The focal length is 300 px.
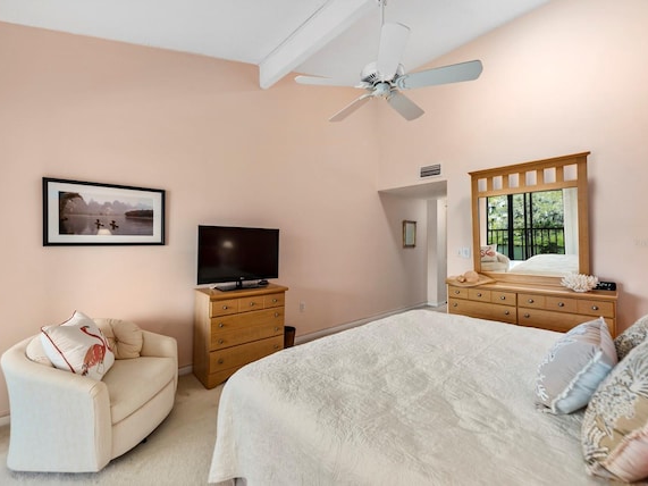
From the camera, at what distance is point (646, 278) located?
2.59m

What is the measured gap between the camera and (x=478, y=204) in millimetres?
3458

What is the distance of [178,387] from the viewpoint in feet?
8.68

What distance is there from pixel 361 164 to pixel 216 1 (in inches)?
105

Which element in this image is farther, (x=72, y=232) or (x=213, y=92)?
(x=213, y=92)

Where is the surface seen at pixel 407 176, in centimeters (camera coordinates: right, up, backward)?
(116, 93, -426)

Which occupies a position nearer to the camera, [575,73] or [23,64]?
[23,64]

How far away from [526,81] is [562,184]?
1.18 metres

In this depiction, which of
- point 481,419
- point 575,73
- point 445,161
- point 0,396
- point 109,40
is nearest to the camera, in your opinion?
point 481,419

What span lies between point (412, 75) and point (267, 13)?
138cm

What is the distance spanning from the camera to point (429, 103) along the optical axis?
3.95 m

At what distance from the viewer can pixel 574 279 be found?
2704mm

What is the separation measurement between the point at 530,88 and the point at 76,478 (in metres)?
4.80

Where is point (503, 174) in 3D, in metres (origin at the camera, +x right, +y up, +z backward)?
(1.89, 0.73, -3.26)

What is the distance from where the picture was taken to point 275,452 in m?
1.11

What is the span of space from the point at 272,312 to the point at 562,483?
99.0 inches

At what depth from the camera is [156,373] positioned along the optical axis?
6.67 feet

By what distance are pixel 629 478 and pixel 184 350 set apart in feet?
10.1

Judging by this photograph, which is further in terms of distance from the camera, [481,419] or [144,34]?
[144,34]

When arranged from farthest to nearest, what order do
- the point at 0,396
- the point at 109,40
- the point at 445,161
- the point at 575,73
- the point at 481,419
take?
the point at 445,161, the point at 575,73, the point at 109,40, the point at 0,396, the point at 481,419

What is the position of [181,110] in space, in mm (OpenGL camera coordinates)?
(-1383, 1274, -2856)

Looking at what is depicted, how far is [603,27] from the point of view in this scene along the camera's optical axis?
2782 millimetres

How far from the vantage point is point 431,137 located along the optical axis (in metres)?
3.95
